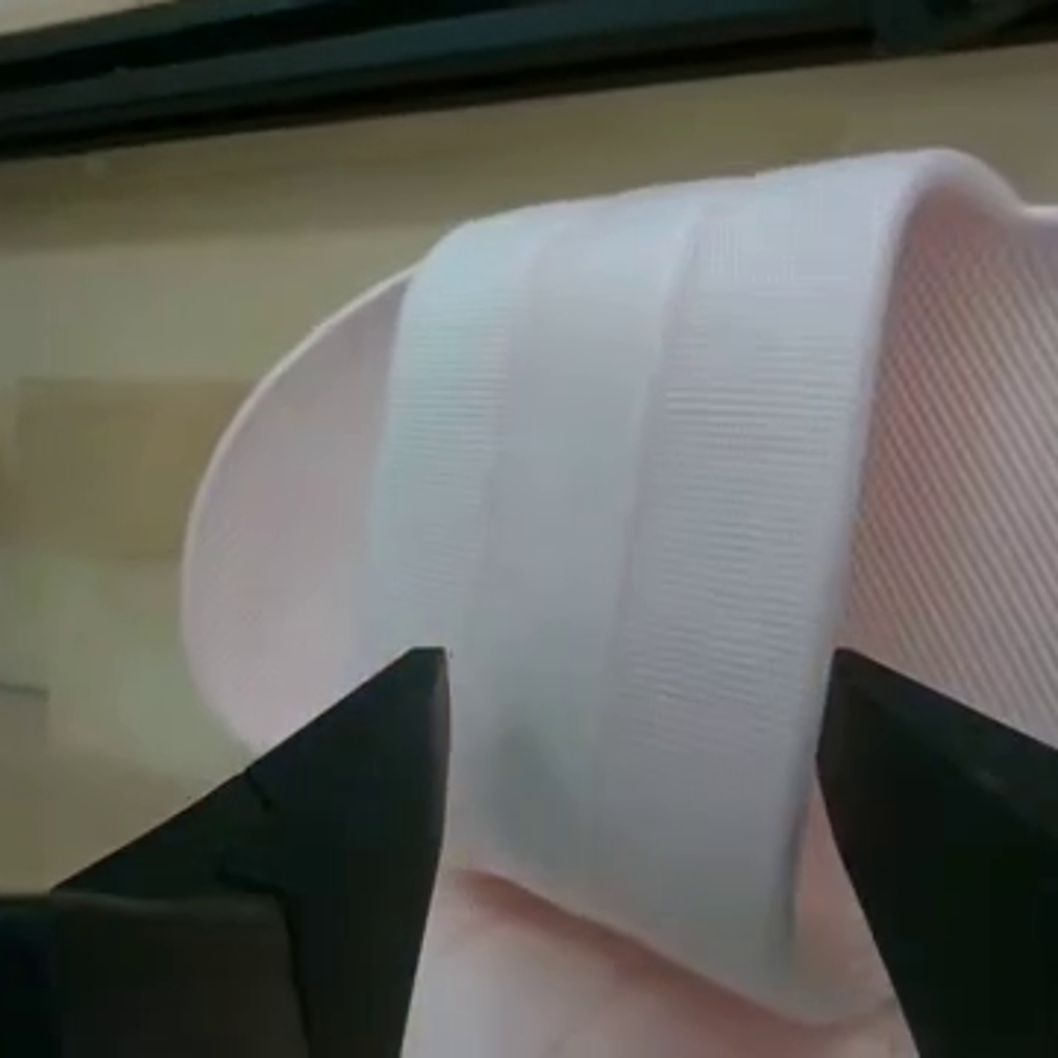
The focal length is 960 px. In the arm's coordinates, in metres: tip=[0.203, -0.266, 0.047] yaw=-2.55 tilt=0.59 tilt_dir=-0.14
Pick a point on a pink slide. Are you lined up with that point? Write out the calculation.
Pink slide: at (759, 421)
Where the gripper would land: (667, 682)
Gap right in the picture ~ 0.011 m
Gap up in the picture ~ 0.030 m
Picture right, in the arm's axes = (cos(yaw), sin(yaw)) = (cos(-2.55), sin(-2.55)) = (-0.830, -0.558)
Picture up, in the arm's axes = (-sin(yaw), cos(yaw)) = (0.558, -0.830)
Move = gap right * picture right + gap up * picture up = 0.011 * (-0.830, -0.558) + 0.030 * (0.558, -0.830) = (0.008, -0.031) m
Target = tip + move = (0.203, -0.266) + (0.008, -0.031) = (0.211, -0.297) m
Length of the move = sqrt(0.008**2 + (-0.031)**2) = 0.032 m
Lined up (within 0.02 m)? 0.032 >= 0.02, so no
